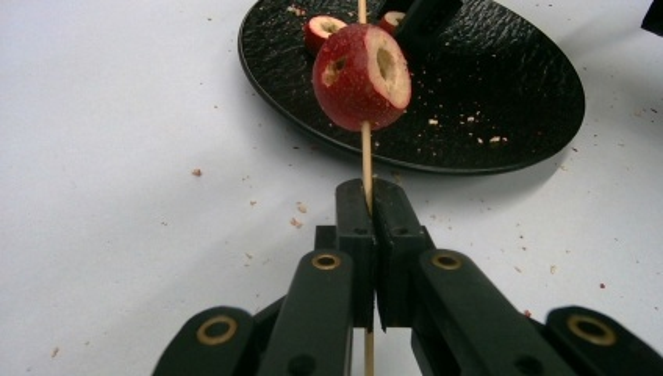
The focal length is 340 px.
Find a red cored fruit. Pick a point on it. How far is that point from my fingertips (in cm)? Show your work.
Where the fingertips would meet: pixel (360, 210), depth ≈ 11.4 cm
Red cored fruit: pixel (361, 86), depth ≈ 8.4 cm
Ahead = object depth - fingertip depth = 8.4 - 11.4 = -3.0 cm
Right of the fingertips ≈ -0.2 cm
Down from the fingertips ≈ -3.3 cm
Straight-line distance = √(ahead² + right² + down²) = √((-3.0)² + (-0.2)² + (-3.3)²) = 4.5 cm
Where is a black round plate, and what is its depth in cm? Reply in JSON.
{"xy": [491, 118], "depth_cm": 19.1}
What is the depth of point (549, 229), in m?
0.163
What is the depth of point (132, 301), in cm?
12.4
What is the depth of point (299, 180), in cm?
16.5
